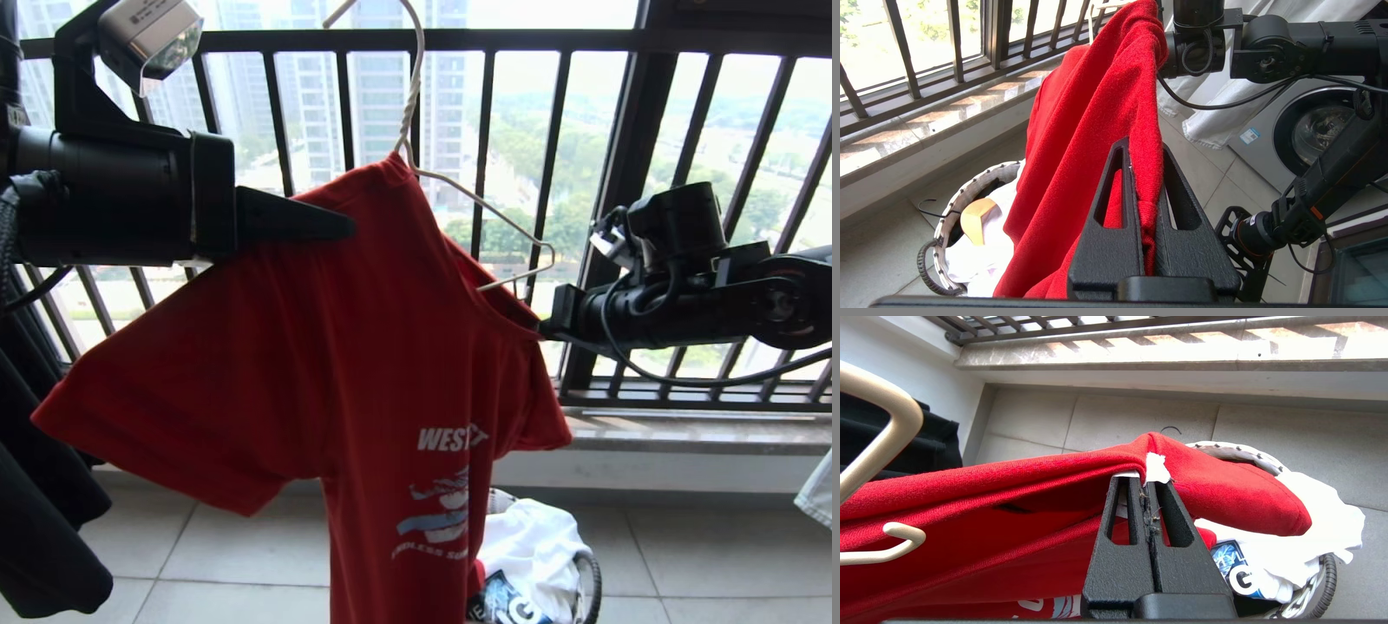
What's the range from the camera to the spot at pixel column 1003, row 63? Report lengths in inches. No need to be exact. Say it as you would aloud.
Thirty-eight inches
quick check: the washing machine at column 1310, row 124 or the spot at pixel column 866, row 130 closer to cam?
The spot at pixel column 866, row 130
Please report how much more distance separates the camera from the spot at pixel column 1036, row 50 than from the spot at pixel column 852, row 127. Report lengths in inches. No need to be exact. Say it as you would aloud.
Fifteen inches
